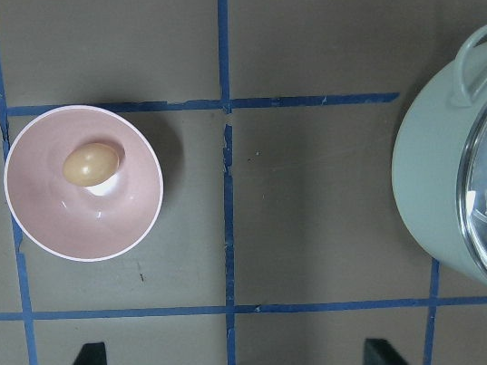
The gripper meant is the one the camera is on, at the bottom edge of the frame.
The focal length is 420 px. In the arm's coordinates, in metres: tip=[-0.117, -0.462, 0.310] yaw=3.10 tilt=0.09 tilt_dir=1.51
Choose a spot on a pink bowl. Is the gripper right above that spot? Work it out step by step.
Pink bowl: pixel (81, 223)
Going straight down, the gripper lands at: (211, 197)
Gap right in the picture ≈ -0.140 m
Gap up in the picture ≈ -0.024 m
Picture right, in the arm's axes = (cos(yaw), sin(yaw)) = (cos(3.10), sin(3.10)) = (-0.999, 0.042)
Picture up, in the arm's axes = (-sin(yaw), cos(yaw)) = (-0.042, -0.999)
Move = gap right × picture right + gap up × picture up = -0.140 × (-0.999, 0.042) + (-0.024) × (-0.042, -0.999) = (0.141, 0.018) m
New position = tip + move = (-0.117, -0.462) + (0.141, 0.018) = (0.024, -0.444) m
Distance to move = √(0.141² + 0.018²) = 0.142 m
Lined up (within 0.02 m)? 0.142 ≥ 0.02, so no
